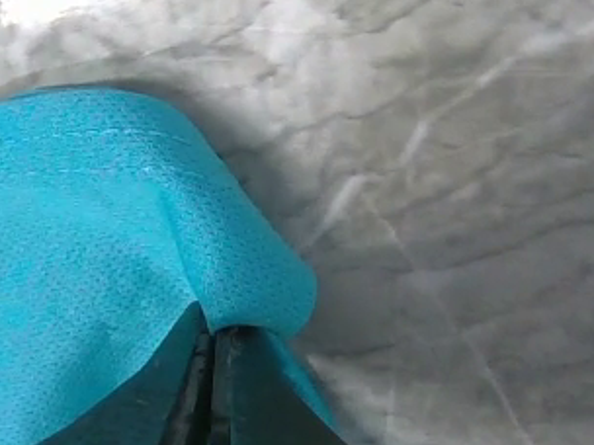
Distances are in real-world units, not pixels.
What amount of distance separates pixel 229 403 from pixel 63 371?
0.075 metres

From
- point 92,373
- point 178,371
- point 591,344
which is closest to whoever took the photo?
point 178,371

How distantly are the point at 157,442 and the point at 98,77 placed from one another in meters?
0.082

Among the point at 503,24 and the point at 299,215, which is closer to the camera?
the point at 503,24

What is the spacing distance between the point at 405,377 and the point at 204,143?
0.188 feet

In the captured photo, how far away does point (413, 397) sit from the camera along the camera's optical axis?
0.146 metres

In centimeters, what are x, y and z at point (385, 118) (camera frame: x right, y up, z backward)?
(1.4, 1.7, -12.8)

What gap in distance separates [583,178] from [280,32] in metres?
0.054

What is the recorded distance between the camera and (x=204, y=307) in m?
0.132

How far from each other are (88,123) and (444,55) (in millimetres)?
63

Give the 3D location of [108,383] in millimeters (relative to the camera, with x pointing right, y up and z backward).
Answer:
(-39, -33, -155)

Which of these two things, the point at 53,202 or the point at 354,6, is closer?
the point at 354,6

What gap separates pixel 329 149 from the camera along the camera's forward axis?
133 millimetres

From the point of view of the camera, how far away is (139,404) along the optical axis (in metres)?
0.092

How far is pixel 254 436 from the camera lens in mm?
83

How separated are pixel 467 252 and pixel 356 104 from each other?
32 mm

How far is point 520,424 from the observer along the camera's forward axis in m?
0.142

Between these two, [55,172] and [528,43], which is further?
[55,172]

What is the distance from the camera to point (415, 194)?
0.132 metres

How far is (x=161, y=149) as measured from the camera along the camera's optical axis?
0.133 m

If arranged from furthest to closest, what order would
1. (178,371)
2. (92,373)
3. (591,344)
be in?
(92,373), (591,344), (178,371)

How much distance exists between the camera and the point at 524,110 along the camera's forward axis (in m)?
0.121

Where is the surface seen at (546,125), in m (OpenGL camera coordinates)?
(0.038, 0.015, -0.121)
